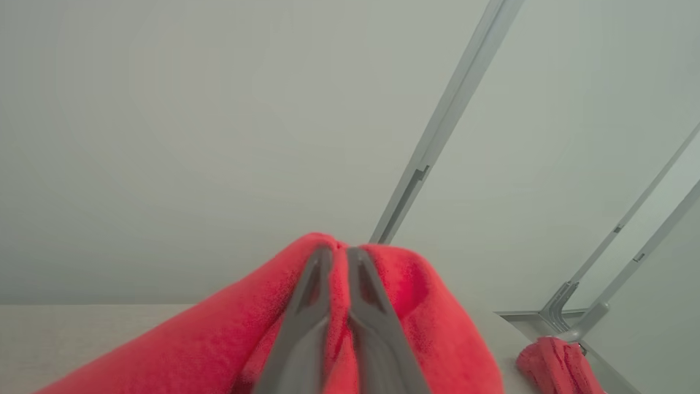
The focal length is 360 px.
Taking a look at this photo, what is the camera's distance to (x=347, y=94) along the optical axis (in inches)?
23.58

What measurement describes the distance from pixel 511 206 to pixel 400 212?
0.350m

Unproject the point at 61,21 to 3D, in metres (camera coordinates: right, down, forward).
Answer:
(-0.324, -0.198, 0.404)

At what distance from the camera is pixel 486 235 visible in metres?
0.968

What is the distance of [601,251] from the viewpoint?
4.346ft

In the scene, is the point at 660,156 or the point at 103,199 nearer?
the point at 103,199

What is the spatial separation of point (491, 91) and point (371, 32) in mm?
291

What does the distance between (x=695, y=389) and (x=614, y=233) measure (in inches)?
21.39

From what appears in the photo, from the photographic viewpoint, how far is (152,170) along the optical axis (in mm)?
526

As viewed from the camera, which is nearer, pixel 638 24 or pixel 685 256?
pixel 638 24

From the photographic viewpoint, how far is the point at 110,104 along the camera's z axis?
0.464m

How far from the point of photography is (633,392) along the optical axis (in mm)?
1090

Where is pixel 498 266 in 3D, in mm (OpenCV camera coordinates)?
(456, 213, 1087)

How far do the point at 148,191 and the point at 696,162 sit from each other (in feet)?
5.068

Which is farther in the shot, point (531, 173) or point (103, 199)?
point (531, 173)

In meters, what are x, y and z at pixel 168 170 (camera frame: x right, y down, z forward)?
(-0.271, -0.039, 0.536)

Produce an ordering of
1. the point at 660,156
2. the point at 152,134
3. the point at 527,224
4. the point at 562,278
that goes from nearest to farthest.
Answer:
1. the point at 152,134
2. the point at 527,224
3. the point at 660,156
4. the point at 562,278

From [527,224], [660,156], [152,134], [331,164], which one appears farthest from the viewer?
[660,156]

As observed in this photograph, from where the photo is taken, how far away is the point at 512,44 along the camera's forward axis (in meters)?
0.681

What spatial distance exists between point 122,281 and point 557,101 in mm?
938

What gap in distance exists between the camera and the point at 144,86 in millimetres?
471

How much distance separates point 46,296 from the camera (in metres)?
0.539

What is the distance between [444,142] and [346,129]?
0.736ft
